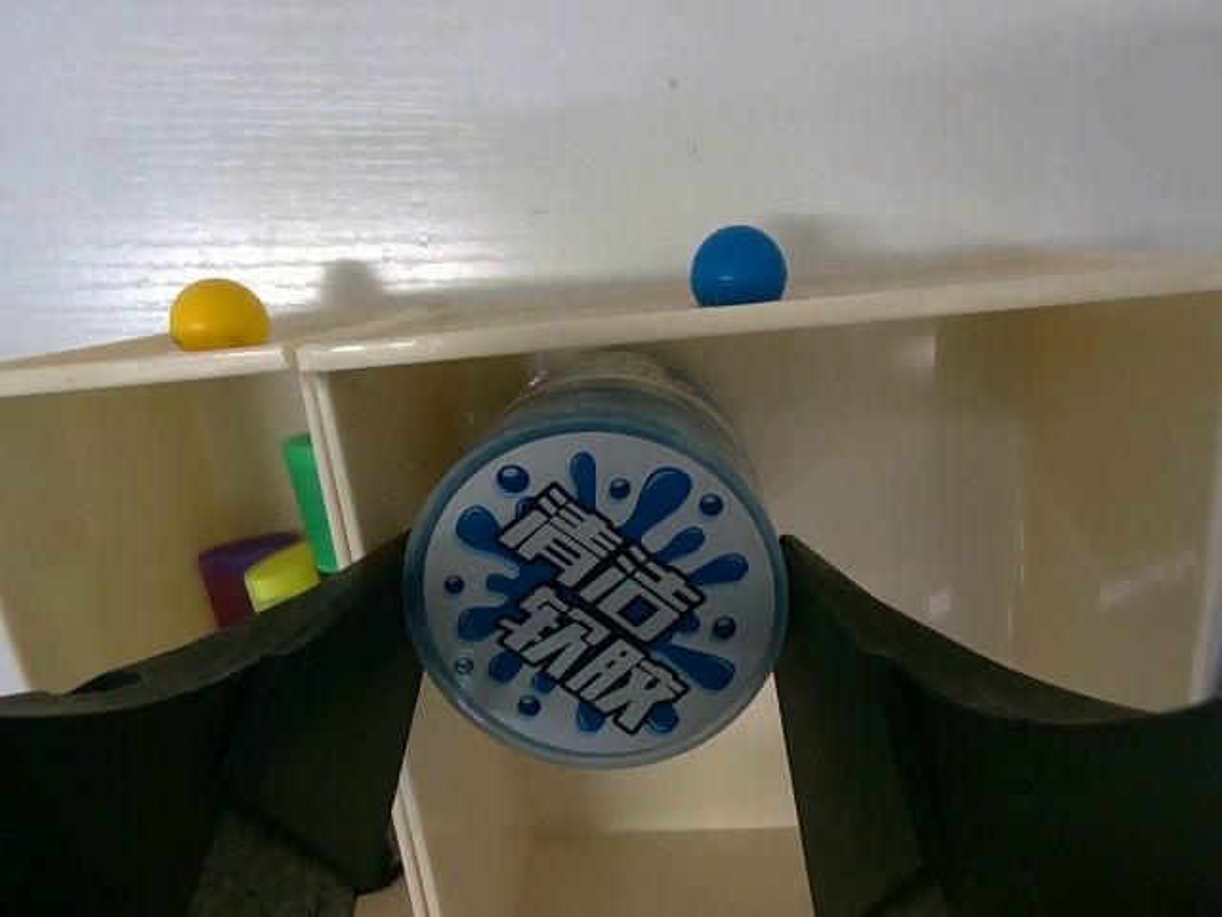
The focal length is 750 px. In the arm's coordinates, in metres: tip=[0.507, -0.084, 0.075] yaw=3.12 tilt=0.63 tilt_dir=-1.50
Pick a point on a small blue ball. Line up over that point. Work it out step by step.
Small blue ball: pixel (739, 268)
Where the gripper would land: (598, 549)
Offset right in the picture ≈ 0.026 m
Offset up in the picture ≈ 0.055 m
Picture right, in the arm's axes = (cos(yaw), sin(yaw)) = (cos(3.12), sin(3.12)) = (-1.000, 0.022)
Picture up, in the arm's axes = (-sin(yaw), cos(yaw)) = (-0.022, -1.000)
Move = offset right * picture right + offset up * picture up = 0.026 * (-1.000, 0.022) + 0.055 * (-0.022, -1.000) = (-0.027, -0.054) m
New position = tip + move = (0.507, -0.084) + (-0.027, -0.054) = (0.480, -0.138) m
Distance to move = sqrt((-0.027)^2 + (-0.054)^2) = 0.060 m
Lined up to begin with (within 0.02 m)? 0.060 >= 0.02, so no
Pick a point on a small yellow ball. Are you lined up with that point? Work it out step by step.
Small yellow ball: pixel (218, 314)
Where the gripper would land: (598, 549)
Offset right in the picture ≈ -0.079 m
Offset up in the picture ≈ 0.045 m
Picture right, in the arm's axes = (cos(yaw), sin(yaw)) = (cos(3.12), sin(3.12)) = (-1.000, 0.022)
Picture up, in the arm's axes = (-sin(yaw), cos(yaw)) = (-0.022, -1.000)
Move = offset right * picture right + offset up * picture up = -0.079 * (-1.000, 0.022) + 0.045 * (-0.022, -1.000) = (0.078, -0.047) m
New position = tip + move = (0.507, -0.084) + (0.078, -0.047) = (0.585, -0.131) m
Distance to move = sqrt(0.078^2 + (-0.047)^2) = 0.091 m
Lined up (within 0.02 m)? 0.091 >= 0.02, so no
